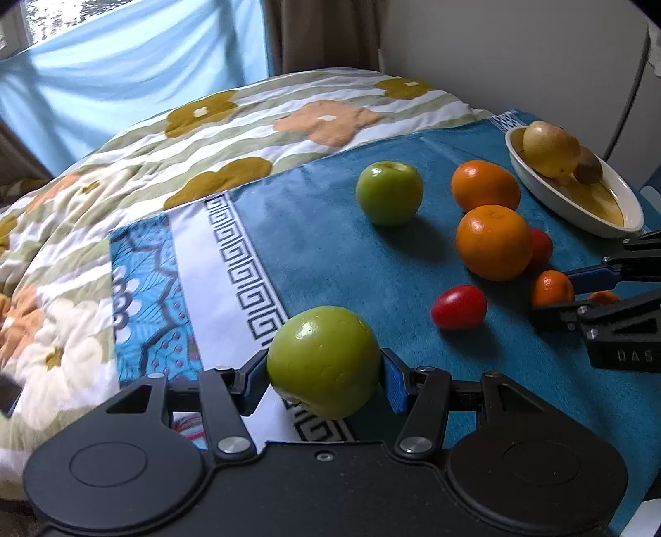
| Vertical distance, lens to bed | 6.7 in |
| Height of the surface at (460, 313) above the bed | 0.8 in |
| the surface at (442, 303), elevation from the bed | 0.8 in |
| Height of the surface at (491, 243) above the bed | 1.4 in |
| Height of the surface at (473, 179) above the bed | 1.7 in |
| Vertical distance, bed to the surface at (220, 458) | 4.0 in |
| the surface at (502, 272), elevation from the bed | 0.9 in |
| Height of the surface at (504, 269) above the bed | 0.9 in |
